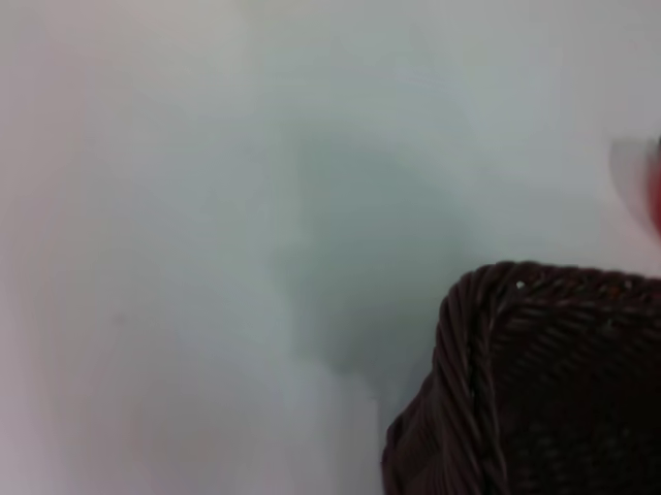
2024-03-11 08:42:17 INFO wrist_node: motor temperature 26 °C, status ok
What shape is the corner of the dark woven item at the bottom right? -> Rounded
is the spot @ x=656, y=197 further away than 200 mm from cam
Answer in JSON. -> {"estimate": true}
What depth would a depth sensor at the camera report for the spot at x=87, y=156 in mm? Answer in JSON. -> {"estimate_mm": 292}
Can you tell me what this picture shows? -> A dark brown woven basket sits at the lower right against a plain, pale surface with a soft shadow on it, and a blurry bit of red shows at the right edge.
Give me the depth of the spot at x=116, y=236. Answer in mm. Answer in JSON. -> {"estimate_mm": 279}
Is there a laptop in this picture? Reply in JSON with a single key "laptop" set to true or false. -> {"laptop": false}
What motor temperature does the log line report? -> 26 °C
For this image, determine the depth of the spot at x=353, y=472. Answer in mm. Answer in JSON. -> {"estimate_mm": 270}
